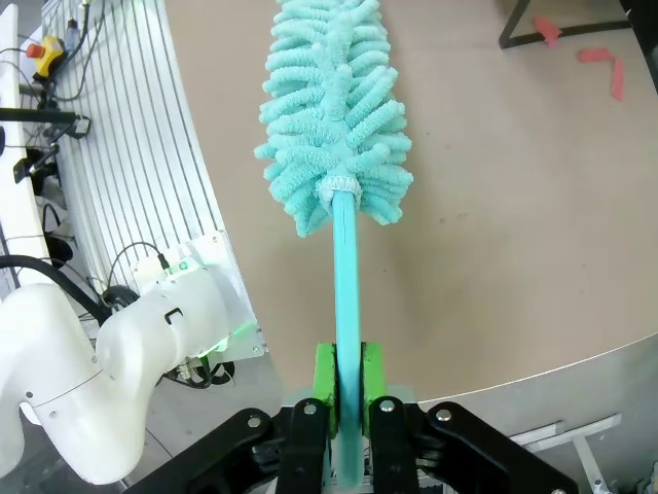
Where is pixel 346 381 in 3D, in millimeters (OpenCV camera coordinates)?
(10, 44, 130)

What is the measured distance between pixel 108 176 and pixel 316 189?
0.698m

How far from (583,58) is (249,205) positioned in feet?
1.474

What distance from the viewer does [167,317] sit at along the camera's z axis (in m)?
0.492

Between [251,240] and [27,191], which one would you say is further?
[27,191]

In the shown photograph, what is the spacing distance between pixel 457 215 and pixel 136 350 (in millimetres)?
410

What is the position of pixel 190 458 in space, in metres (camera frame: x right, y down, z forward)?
(-0.032, 0.050, 0.081)

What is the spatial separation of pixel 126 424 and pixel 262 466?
342 millimetres

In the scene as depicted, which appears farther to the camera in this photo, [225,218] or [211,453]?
[225,218]

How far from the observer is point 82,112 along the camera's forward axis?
0.673 m

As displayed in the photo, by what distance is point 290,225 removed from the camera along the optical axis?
470 mm

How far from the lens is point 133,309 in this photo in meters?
0.470

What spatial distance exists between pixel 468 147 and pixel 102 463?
531mm

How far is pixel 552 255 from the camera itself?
1.172 ft

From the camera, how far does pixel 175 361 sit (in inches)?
19.25

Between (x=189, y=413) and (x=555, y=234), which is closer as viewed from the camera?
(x=555, y=234)

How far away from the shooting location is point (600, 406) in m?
1.086

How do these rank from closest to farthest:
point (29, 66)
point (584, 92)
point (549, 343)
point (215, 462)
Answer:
point (215, 462)
point (584, 92)
point (549, 343)
point (29, 66)

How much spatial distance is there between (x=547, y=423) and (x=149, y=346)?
57.00 inches

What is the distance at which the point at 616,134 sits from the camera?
0.980ft

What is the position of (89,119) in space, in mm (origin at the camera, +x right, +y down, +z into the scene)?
(-493, -297, 670)

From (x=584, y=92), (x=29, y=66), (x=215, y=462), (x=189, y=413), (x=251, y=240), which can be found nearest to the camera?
(x=215, y=462)

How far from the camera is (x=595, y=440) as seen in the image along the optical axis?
1120 millimetres
